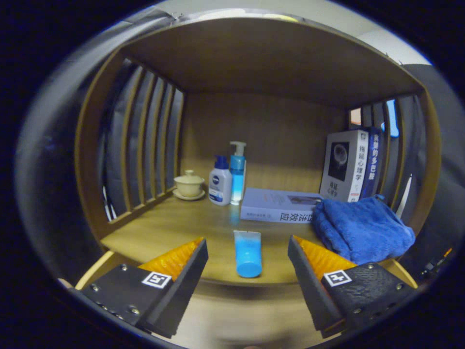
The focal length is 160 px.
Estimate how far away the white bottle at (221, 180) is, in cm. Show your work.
Physical size ~ 6.1 cm
Edges: (209, 179), (232, 182)
Size in the image = sqrt((232 - 209)**2 + (182 - 179)**2) = 23 px
Depth = focal length * physical size / size in the image = 160 * 6.1 / 23 = 42.4 cm
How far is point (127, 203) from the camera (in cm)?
23.9
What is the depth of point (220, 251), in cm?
21.5
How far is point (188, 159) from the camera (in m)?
0.474
